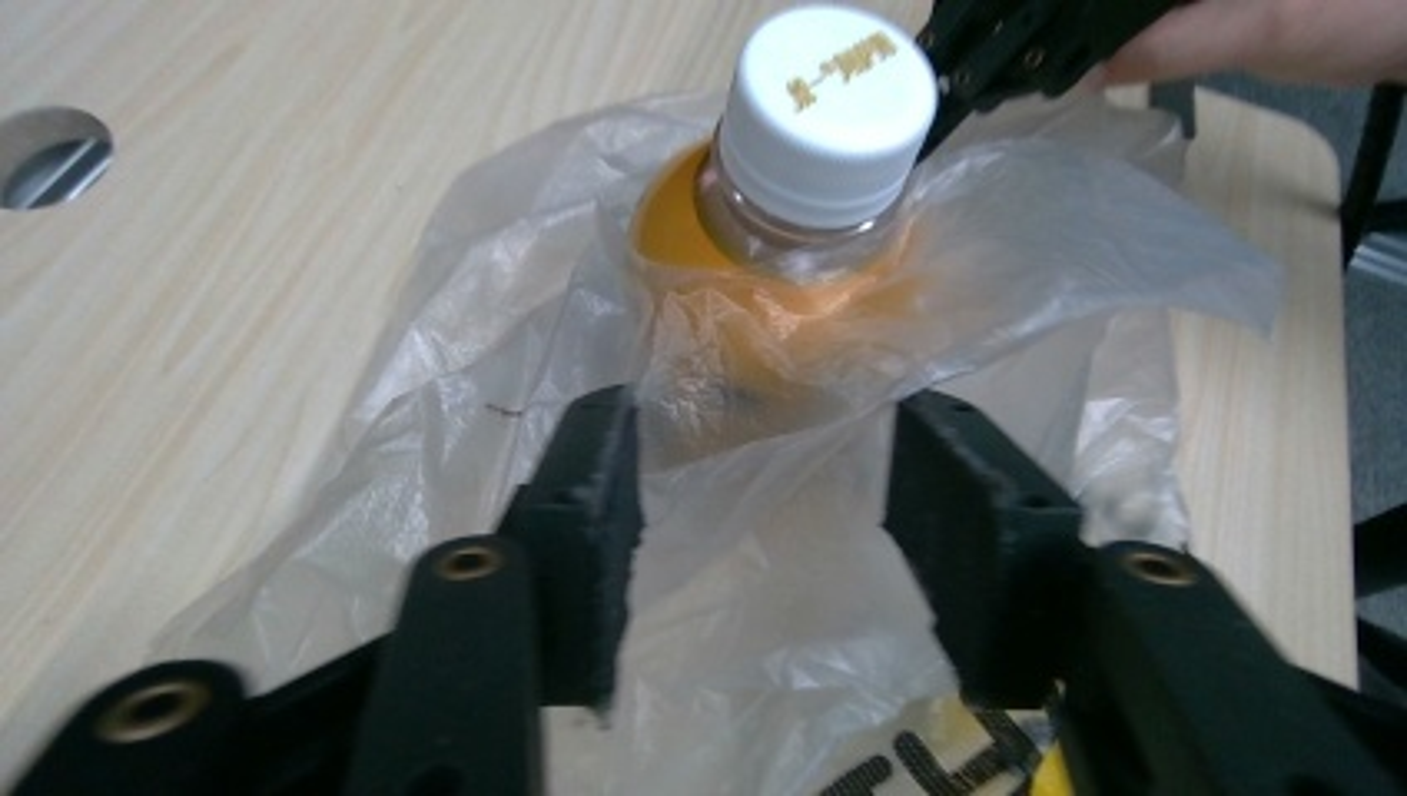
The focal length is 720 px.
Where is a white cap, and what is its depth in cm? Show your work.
Pixel: (834, 97)
Edge pixels: (734, 86), (917, 147)
Size in pixels = √((917 − 734)² + (147 − 86)²) = 193 px
True size ≈ 2.7 cm
Depth = focal length × true size ÷ size in pixels = 720 × 2.7 ÷ 193 = 10.1 cm
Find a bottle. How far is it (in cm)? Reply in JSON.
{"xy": [764, 223], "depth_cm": 11.4}
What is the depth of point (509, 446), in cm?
23.8
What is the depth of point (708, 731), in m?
0.215
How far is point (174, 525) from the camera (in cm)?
22.7
